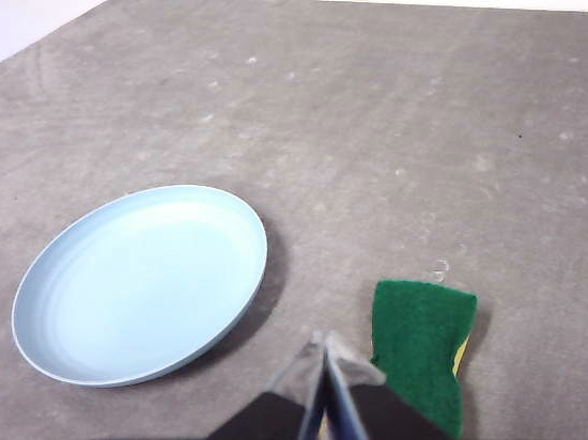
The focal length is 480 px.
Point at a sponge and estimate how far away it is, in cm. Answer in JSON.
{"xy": [422, 320], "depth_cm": 29.8}
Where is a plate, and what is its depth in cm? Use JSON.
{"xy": [148, 280], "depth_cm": 39.7}
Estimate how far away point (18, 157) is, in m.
0.57
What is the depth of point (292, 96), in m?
0.58
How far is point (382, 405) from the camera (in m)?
0.09
